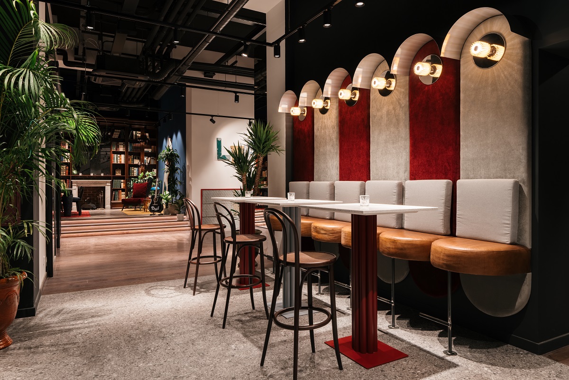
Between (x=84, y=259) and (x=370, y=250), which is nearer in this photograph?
(x=370, y=250)

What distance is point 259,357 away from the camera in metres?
2.51

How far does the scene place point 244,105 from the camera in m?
11.4

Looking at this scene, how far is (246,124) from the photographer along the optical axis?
1163 cm

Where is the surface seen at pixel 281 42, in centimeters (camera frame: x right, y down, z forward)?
(-4, -231, 597)

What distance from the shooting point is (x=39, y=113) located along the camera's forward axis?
9.09 feet

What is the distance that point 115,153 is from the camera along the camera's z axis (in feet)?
48.2

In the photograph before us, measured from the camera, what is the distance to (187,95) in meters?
10.8

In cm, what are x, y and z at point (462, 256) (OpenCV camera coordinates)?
(120, 45, 256)

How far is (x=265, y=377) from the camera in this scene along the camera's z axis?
2248 millimetres

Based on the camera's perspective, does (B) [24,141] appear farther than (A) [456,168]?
No

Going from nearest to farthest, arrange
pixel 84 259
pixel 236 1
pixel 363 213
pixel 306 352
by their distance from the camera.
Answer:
pixel 363 213, pixel 306 352, pixel 236 1, pixel 84 259

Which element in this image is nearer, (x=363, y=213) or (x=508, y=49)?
(x=363, y=213)

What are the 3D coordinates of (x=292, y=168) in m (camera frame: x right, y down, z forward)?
(0.12, -0.34, 5.91)

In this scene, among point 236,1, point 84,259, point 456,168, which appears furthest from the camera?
point 84,259

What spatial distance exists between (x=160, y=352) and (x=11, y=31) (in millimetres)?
2581

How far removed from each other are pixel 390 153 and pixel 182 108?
28.8ft

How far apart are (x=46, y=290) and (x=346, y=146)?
383cm

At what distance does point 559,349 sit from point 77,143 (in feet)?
12.9

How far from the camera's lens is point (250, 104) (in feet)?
37.6

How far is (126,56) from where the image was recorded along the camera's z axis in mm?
9633

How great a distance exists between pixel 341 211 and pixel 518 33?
70.8 inches

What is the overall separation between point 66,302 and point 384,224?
3.29 m
